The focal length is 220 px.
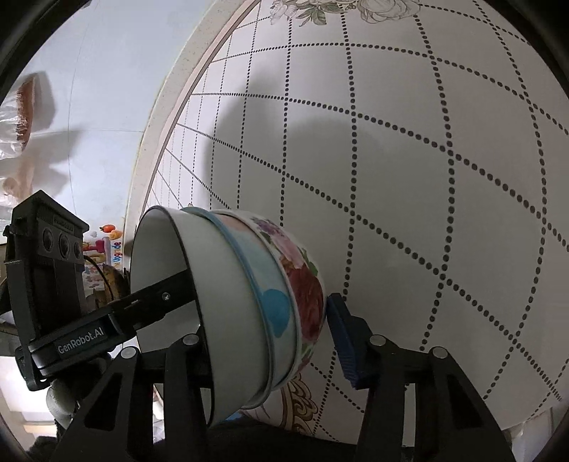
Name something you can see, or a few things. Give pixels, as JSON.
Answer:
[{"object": "bowls", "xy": [248, 302]}, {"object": "floral bowl", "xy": [302, 284]}]

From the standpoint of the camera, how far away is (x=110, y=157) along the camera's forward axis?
13.96 inches

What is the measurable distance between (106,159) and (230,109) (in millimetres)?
397

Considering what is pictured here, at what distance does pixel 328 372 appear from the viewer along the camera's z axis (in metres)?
0.13

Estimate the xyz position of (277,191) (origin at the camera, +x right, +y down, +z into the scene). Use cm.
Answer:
(-0.5, -3.5, 14.8)

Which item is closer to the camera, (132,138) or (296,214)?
(296,214)

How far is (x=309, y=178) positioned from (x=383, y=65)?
0.09 meters

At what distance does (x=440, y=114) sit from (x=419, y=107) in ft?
0.04

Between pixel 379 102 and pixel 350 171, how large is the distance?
0.141ft

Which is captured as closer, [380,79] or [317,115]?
[380,79]

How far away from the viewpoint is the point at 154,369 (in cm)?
5.8

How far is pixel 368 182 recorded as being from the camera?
10.3 cm

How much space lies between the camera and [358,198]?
0.356ft

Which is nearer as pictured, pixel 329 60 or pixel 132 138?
pixel 329 60

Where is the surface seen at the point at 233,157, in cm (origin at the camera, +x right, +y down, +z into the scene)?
(-4.6, -7.5, 18.3)

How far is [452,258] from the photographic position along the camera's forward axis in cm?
7.6

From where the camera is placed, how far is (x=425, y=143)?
79 mm

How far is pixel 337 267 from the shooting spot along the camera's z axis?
0.400 ft
